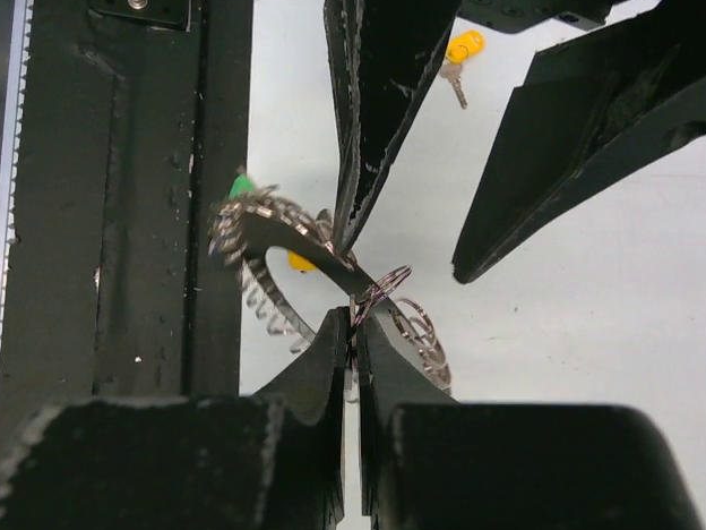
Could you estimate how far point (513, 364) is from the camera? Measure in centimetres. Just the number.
40.3

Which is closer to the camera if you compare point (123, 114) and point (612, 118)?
point (612, 118)

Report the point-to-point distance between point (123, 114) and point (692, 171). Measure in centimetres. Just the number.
56.8

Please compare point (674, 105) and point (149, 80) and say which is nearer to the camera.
point (674, 105)

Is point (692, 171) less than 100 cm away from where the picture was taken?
Yes.

